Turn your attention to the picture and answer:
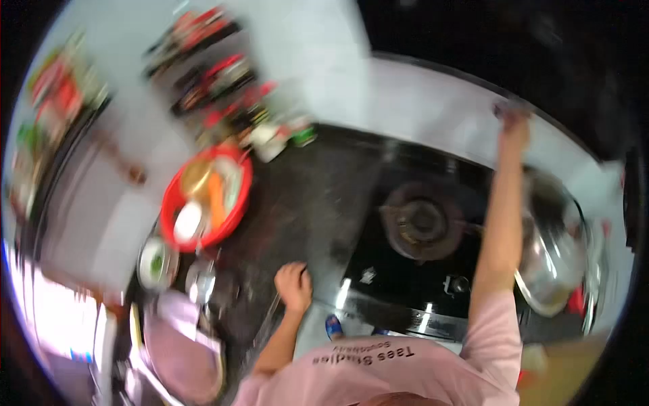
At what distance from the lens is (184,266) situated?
0.61 metres

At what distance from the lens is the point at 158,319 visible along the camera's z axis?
492 mm

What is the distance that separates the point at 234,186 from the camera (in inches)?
26.30

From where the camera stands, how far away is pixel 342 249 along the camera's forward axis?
57.1 cm

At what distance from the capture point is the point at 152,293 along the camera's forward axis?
48.4 cm

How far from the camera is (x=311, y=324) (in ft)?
3.70

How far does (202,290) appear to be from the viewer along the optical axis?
0.47 meters

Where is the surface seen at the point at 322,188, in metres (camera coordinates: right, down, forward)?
(0.004, -0.036, 0.698)

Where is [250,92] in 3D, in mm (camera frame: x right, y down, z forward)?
(-250, -375, 635)

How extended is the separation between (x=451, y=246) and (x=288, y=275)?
0.46m

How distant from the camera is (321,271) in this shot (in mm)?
528

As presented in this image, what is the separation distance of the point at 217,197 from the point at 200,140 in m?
0.26

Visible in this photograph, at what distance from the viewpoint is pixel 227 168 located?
681 mm

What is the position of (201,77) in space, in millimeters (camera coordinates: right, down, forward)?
(-399, -405, 523)
